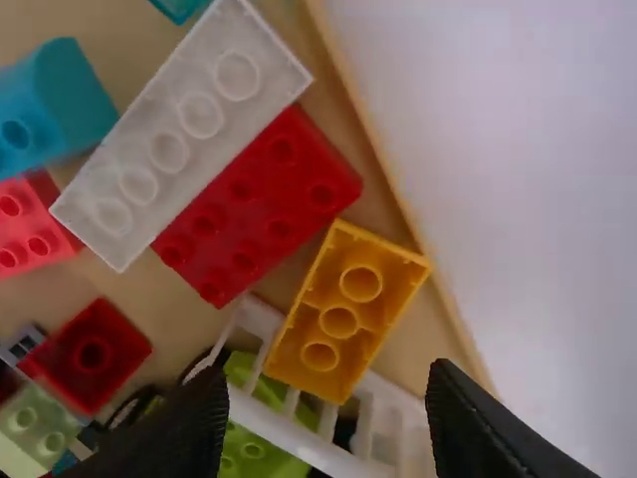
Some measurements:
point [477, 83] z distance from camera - 4.7 inches
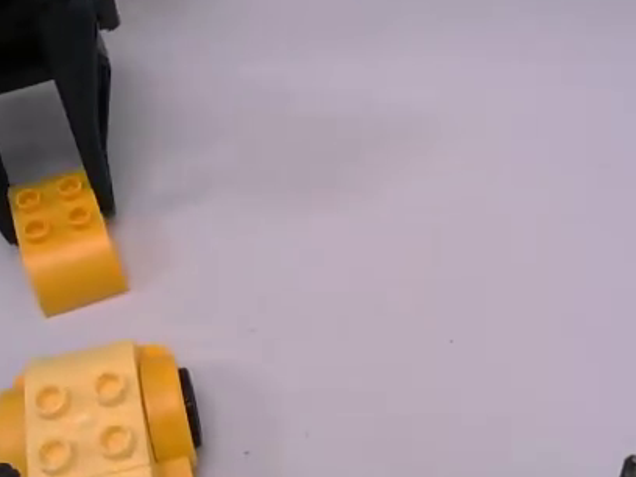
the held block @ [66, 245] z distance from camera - 9.0 inches
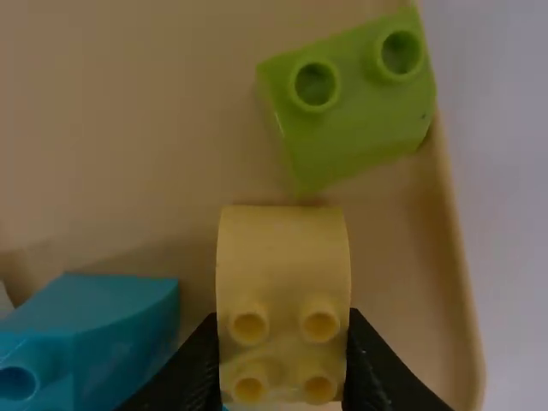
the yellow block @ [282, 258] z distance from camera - 3.1 inches
